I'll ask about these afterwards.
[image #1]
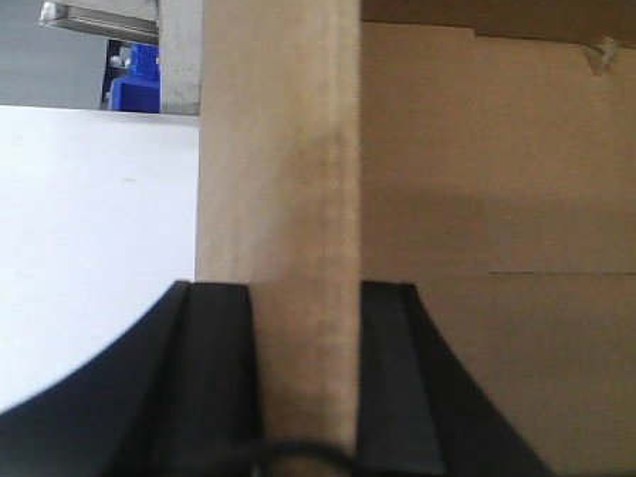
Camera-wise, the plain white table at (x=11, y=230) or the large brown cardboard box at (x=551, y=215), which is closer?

the large brown cardboard box

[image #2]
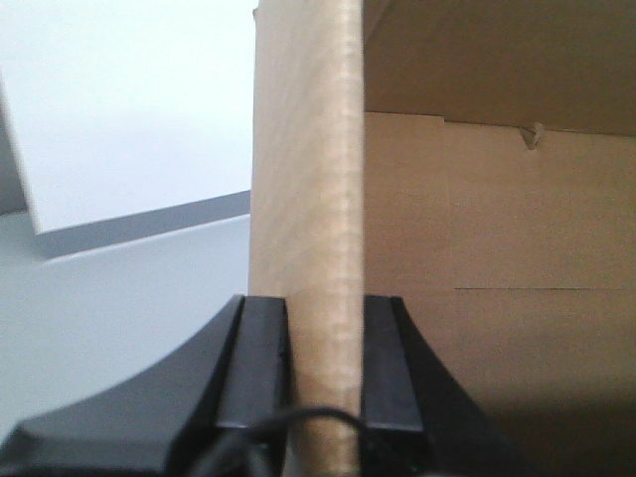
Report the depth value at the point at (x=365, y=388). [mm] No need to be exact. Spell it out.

seventy-nine millimetres

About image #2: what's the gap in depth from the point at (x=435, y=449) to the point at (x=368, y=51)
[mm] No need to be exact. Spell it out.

one hundred ninety-seven millimetres

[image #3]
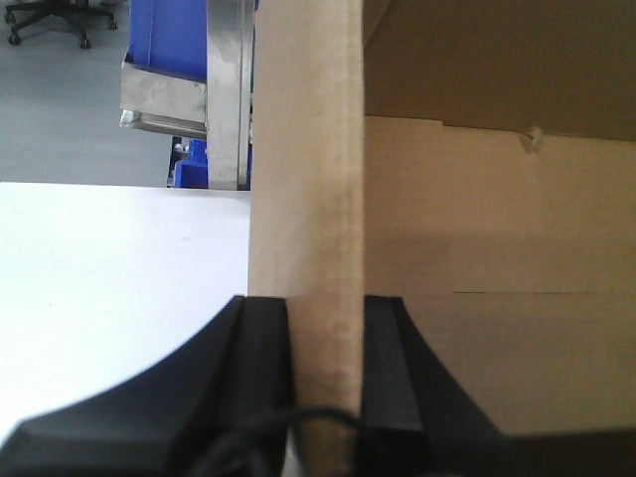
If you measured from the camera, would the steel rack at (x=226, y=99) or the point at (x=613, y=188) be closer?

the point at (x=613, y=188)

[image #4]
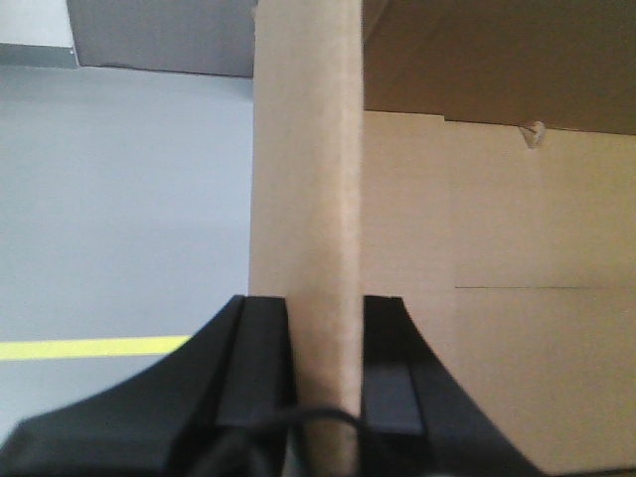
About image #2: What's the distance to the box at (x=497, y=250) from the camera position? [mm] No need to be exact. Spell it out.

three hundred sixty-one millimetres

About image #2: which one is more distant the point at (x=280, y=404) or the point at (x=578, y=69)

the point at (x=578, y=69)

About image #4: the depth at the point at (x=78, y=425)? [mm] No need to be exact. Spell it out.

fifty-nine millimetres

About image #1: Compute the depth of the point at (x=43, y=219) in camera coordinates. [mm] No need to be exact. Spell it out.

six hundred eight millimetres

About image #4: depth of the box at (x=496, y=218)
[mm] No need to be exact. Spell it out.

three hundred fifty-three millimetres

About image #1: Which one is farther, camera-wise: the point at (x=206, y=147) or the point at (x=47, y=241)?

the point at (x=47, y=241)

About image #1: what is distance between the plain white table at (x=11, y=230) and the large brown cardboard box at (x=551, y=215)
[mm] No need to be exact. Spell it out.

four hundred forty-five millimetres

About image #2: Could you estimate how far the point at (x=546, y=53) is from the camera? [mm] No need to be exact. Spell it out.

two hundred eighty-seven millimetres

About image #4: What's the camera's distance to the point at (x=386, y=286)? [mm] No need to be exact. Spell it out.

three hundred twenty-five millimetres

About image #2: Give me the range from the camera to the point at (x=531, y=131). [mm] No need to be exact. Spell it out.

three hundred eighty-eight millimetres

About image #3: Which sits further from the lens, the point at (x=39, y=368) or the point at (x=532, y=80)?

the point at (x=39, y=368)

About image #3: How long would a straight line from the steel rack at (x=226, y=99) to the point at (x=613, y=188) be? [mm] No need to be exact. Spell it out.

four hundred forty-five millimetres

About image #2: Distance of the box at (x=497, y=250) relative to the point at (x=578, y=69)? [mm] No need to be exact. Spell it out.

one hundred thirty-one millimetres

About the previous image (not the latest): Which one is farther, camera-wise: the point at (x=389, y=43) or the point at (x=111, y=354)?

the point at (x=111, y=354)

